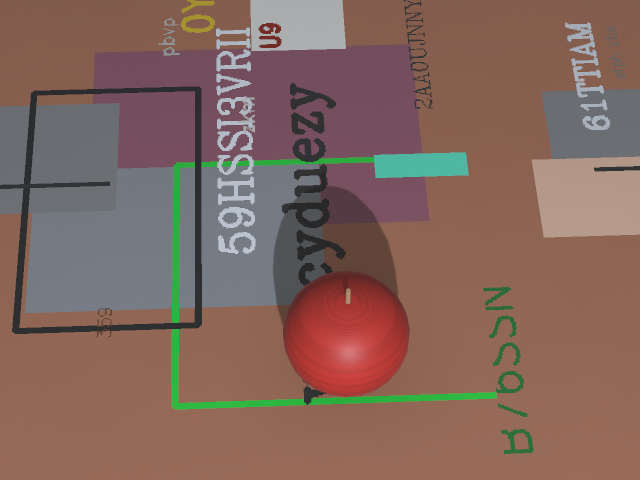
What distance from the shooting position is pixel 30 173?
2.866 feet

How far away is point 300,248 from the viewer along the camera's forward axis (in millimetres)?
846

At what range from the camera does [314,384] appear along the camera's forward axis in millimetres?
768

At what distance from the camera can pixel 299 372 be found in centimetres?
77.1

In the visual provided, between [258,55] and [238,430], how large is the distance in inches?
9.89

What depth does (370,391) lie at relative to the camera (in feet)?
2.539

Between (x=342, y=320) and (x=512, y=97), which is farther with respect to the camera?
(x=512, y=97)

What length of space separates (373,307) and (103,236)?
0.572 ft

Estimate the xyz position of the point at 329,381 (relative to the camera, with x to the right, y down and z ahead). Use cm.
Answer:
(0.5, 6.9, 76.0)

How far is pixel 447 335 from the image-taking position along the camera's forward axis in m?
0.816

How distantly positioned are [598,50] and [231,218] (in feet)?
0.818

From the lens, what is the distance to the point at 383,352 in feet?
2.481

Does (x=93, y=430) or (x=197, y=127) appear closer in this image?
(x=93, y=430)

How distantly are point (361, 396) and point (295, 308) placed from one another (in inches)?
2.46

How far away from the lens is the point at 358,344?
0.751 m

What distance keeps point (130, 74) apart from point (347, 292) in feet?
0.797

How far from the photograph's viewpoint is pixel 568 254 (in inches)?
33.31

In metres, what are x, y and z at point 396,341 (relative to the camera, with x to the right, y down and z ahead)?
(0.037, 0.050, 0.761)

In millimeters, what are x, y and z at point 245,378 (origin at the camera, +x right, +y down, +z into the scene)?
(-38, 71, 799)

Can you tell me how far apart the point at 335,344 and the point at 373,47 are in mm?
246
